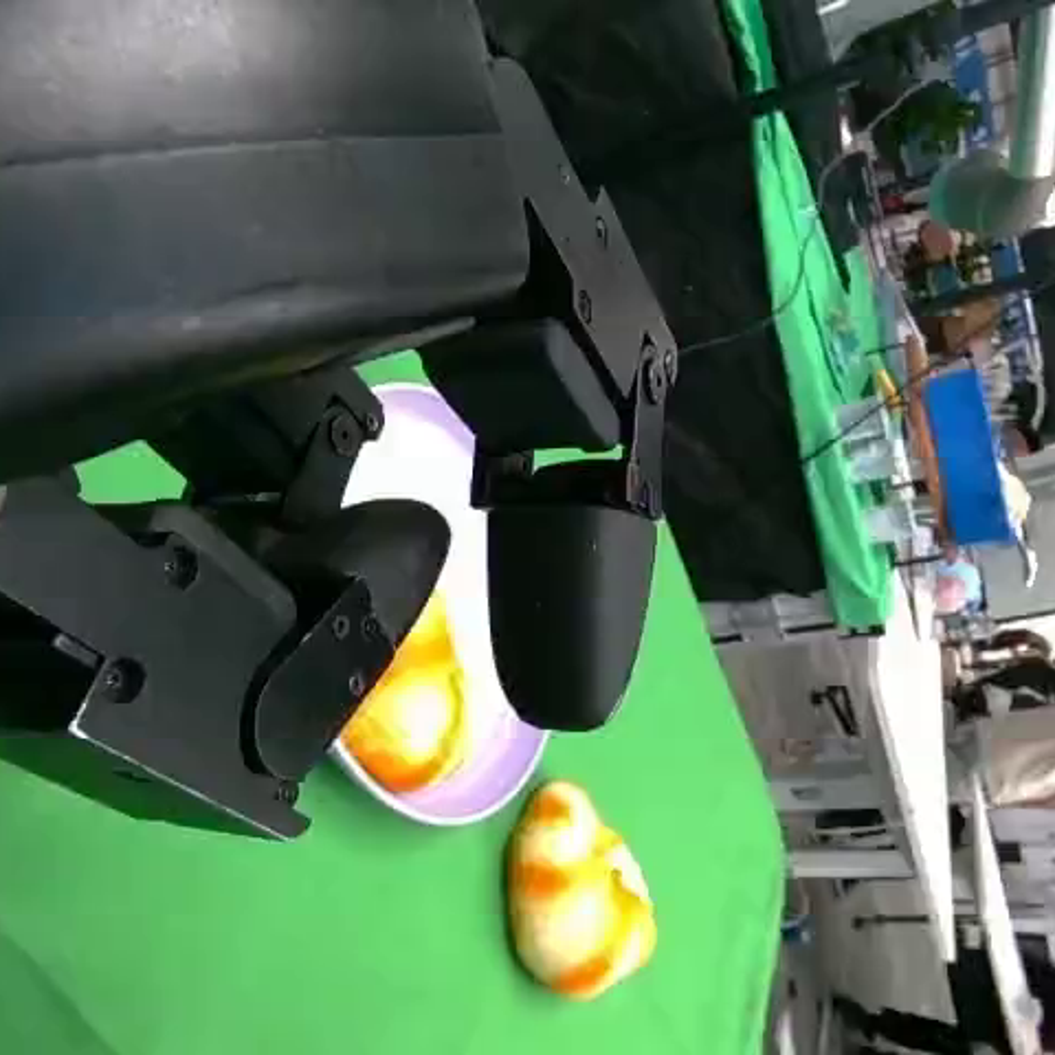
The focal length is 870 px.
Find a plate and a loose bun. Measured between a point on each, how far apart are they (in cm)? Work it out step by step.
Plate: at (491, 770), depth ≈ 40.6 cm
Loose bun: at (579, 891), depth ≈ 41.3 cm
Offset in the image plane ≈ 7.3 cm
Depth offset = 41.3 − 40.6 = 0.7 cm
Total distance = √(offset in the image plane² + depth offset²) = √(7.3² + 0.7²) = 7.3 cm
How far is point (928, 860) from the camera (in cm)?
130.9
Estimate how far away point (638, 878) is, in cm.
47.3
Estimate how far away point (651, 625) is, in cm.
64.8
